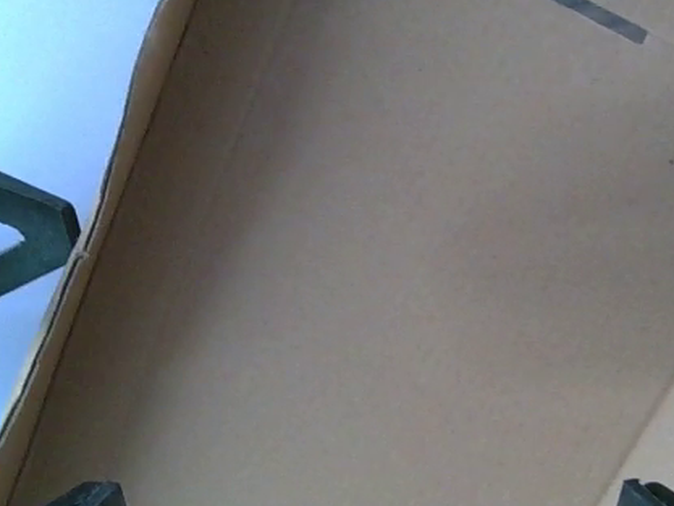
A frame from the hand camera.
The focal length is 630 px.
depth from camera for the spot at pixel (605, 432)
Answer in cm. 20.5 centimetres
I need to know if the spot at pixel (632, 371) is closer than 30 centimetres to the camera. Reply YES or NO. YES
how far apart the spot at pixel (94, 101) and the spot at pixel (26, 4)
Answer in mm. 60 millimetres
